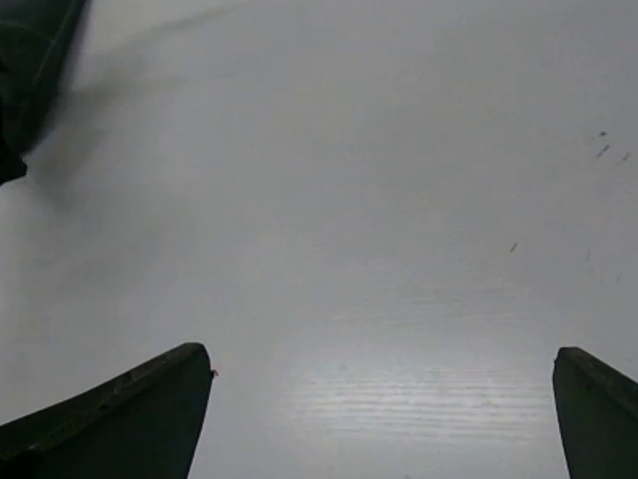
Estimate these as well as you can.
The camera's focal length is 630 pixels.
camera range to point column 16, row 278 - 63.4cm
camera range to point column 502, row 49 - 43.0cm
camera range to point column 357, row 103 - 48.0cm
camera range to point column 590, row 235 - 36.5cm
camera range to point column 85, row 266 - 58.7cm
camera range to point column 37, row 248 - 63.0cm
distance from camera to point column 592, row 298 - 35.5cm
